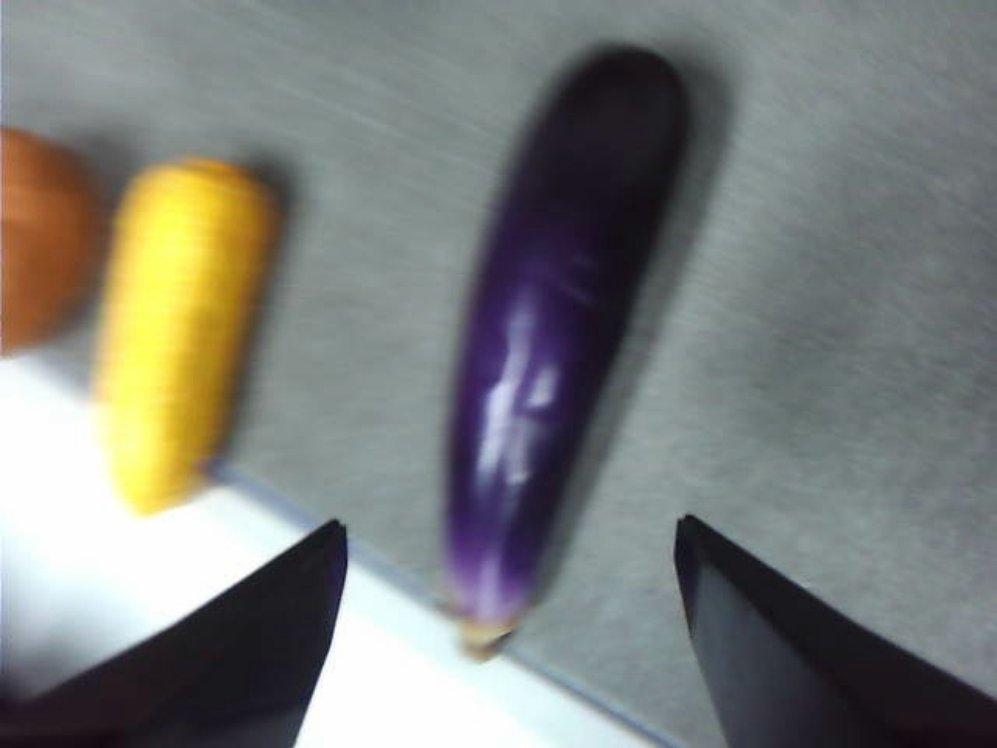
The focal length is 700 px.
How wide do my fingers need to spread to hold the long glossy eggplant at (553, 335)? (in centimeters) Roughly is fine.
5cm
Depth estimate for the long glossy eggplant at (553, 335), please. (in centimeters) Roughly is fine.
20cm
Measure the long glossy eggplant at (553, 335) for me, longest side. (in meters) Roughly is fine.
0.17m
